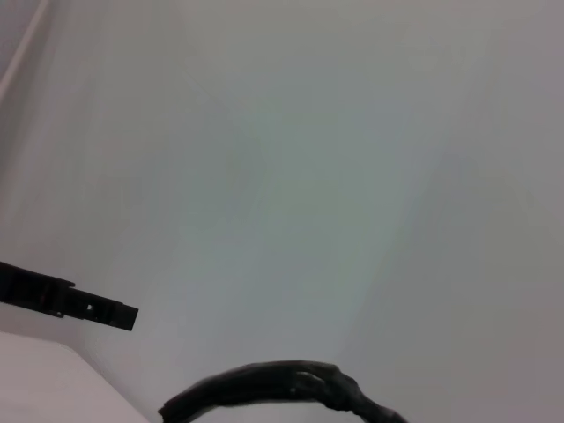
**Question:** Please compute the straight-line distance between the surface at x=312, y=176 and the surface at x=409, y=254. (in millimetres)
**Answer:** 143 mm.

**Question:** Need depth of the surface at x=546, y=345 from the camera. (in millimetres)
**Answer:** 403 mm.

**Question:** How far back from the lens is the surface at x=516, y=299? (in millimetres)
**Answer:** 425 mm.

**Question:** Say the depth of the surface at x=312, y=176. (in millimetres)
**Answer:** 577 mm.

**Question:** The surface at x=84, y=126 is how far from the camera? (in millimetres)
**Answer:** 792 mm.

